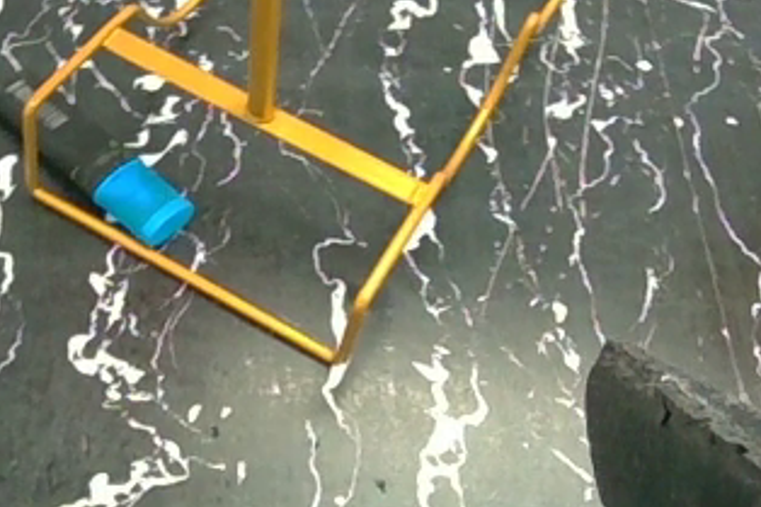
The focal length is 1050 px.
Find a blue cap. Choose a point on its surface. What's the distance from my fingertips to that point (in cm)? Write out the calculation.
Where the fingertips would meet: at (269, 361), depth ≈ 14.9 cm
Blue cap: at (136, 200), depth ≈ 42.2 cm
Forward = object depth − fingertip depth = 42.2 − 14.9 = 27.3 cm
Right of the fingertips ≈ -5.8 cm
Down from the fingertips ≈ -3.2 cm
Straight-line distance = √(forward² + right² + down²) = √(27.3² + (-5.8)² + (-3.2)²) = 28.1 cm
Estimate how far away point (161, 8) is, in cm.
50.3
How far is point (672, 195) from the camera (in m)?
0.467
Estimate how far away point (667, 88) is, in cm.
50.4
